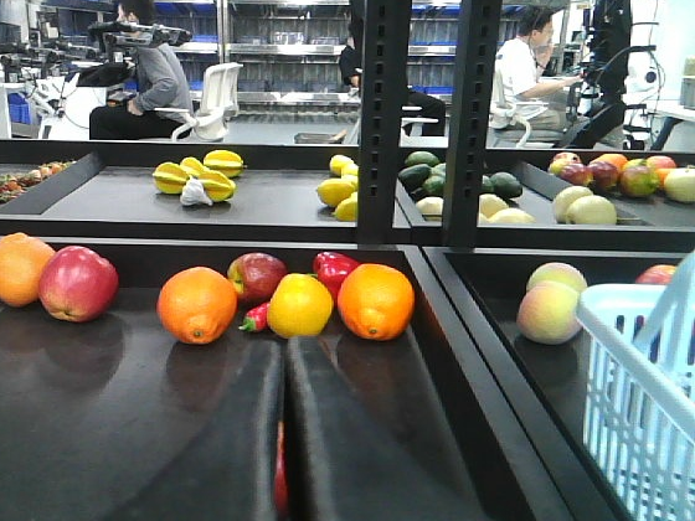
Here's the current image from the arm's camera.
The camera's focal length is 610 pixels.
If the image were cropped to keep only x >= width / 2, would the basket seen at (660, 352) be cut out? no
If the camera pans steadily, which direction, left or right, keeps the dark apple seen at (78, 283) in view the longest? left
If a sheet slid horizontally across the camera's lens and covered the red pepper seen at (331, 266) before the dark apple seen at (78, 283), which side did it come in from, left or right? right
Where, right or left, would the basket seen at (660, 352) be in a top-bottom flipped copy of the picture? right
